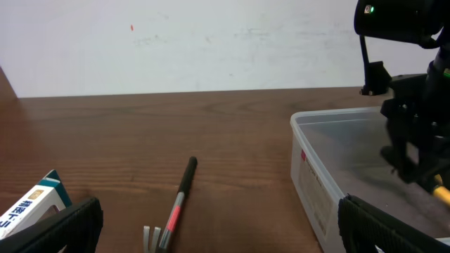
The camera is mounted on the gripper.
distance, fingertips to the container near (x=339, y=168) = 318 mm
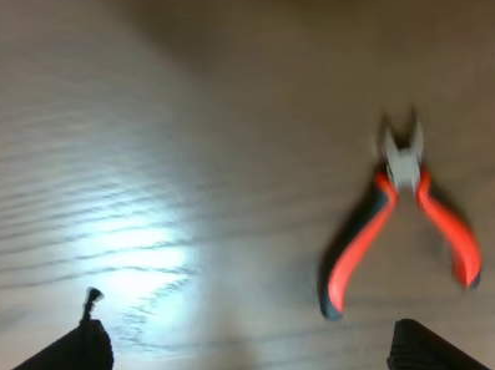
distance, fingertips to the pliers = 125 mm
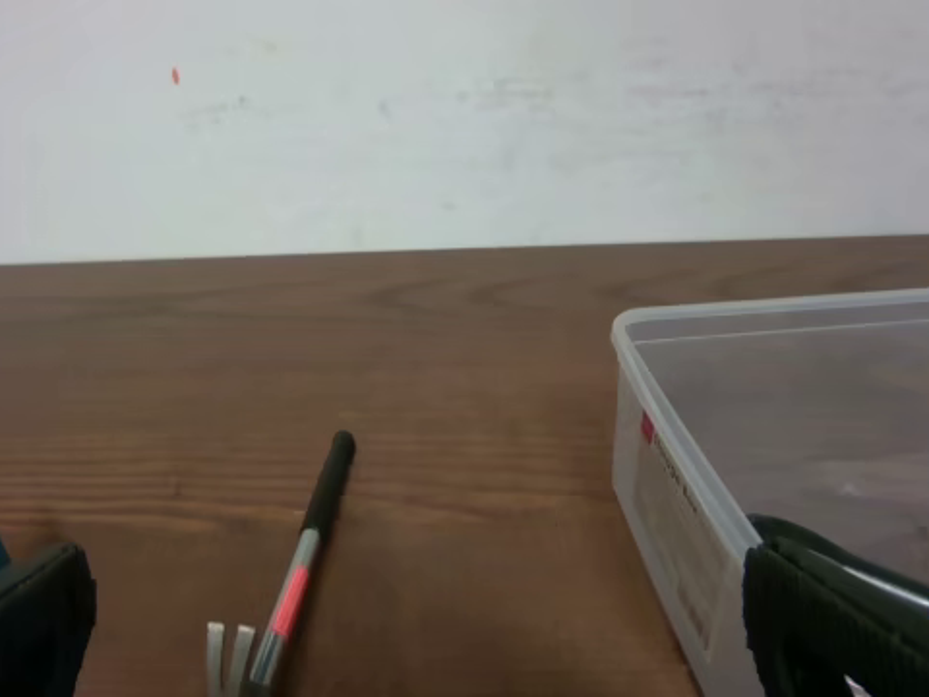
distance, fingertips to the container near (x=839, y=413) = 329 mm
